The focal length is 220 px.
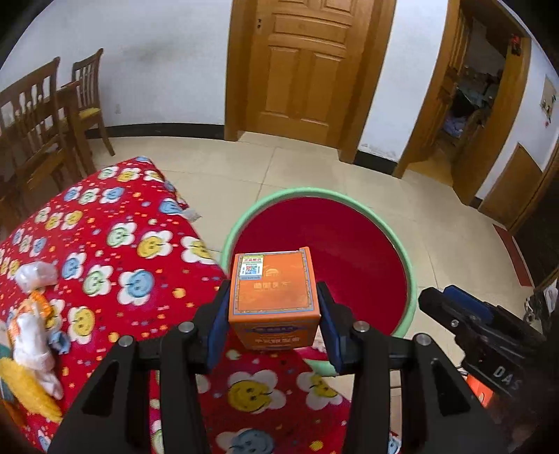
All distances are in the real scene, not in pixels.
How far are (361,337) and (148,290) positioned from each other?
0.544 feet

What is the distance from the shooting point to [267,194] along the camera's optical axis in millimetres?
1140

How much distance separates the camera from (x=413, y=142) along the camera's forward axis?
4.069 feet

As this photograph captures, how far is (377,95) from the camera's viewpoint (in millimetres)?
1069

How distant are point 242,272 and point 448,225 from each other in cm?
165.5

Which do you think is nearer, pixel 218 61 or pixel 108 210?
pixel 108 210

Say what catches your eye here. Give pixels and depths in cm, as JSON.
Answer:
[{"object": "red basin", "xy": [349, 251], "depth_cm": 35.2}, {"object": "orange box", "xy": [274, 292], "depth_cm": 10.1}]

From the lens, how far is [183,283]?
165 mm

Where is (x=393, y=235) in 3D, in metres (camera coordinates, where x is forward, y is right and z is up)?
(0.268, 0.161, -0.006)

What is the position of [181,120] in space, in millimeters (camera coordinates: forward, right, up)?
(1421, -762, 878)

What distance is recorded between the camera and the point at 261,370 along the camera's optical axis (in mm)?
129

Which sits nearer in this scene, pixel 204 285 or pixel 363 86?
pixel 204 285

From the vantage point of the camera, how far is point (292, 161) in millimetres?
1402

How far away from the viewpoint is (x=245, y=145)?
148.3 centimetres

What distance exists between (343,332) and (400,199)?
58.57 inches

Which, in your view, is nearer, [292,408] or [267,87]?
[292,408]

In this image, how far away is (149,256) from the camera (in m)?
0.176

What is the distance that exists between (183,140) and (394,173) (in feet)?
5.486
